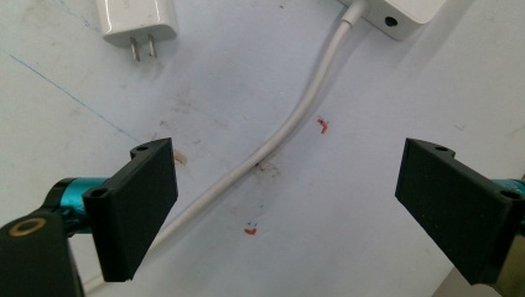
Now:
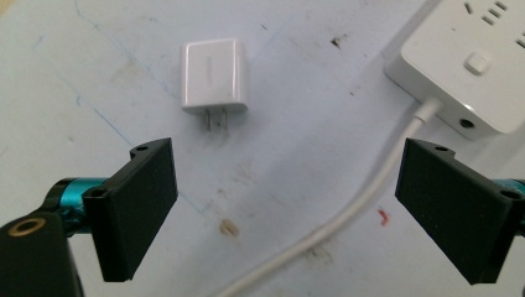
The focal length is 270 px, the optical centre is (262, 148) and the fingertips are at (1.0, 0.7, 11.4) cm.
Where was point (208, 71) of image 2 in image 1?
out of view
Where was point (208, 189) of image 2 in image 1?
[150, 123]
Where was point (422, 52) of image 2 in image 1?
out of view
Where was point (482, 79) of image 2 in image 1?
out of view
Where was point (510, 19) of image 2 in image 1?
out of view
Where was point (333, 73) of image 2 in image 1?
out of view
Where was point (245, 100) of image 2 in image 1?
[171, 23]
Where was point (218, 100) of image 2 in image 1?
[140, 24]
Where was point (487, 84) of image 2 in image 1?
out of view
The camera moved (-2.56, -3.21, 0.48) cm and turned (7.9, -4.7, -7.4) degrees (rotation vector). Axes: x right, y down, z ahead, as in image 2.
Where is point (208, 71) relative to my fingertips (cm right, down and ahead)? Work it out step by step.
In image 1: out of view, so can't triangulate
Depth by eye ~ 19.1 cm
Right of the camera = (x - centre x) * depth / focal length = (208 - 262) * 19.1 / 270 = -3.8 cm
Down from the camera = (y - centre y) * depth / focal length = (71 - 148) * 19.1 / 270 = -5.4 cm
From the fingertips = (right, down, depth) - fingertips = (-3.8, -5.4, 19.1) - (1.0, 0.7, 11.4) = (-4.8, -6.1, 7.7) cm
Between the fingers? no
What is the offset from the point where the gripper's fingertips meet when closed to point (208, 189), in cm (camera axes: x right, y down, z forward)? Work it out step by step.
In image 1: (150, 123)
Lens distortion: small
Corrected for the turn = (150, 123) rotated by (-7.9, 4.7, 7.4) degrees = (177, 148)
Disparity in y = 148 - 189 = -41 px
Pixels from centre = 148 - 148 = 0 px
Depth = (focal length * move down - pixels from centre * move ahead) / disparity = (270 * (-3.21) - 0 * 0.48) / (-41) = (-866.7 - 0) / (-41) = -866.7 / (-41) = 21.1 cm
Right of the camera = (x - centre x) * depth / focal length = (208 - 262) * 21.1 / 270 = -4.2 cm
Down from the camera = (y - centre y) * depth / focal length = (189 - 148) * 21.1 / 270 = 3.2 cm
From the fingertips = (right, down, depth) - fingertips = (-4.2, 3.2, 21.1) - (1.0, 0.7, 11.4) = (-5.2, 2.5, 9.7) cm
Between the fingers? no
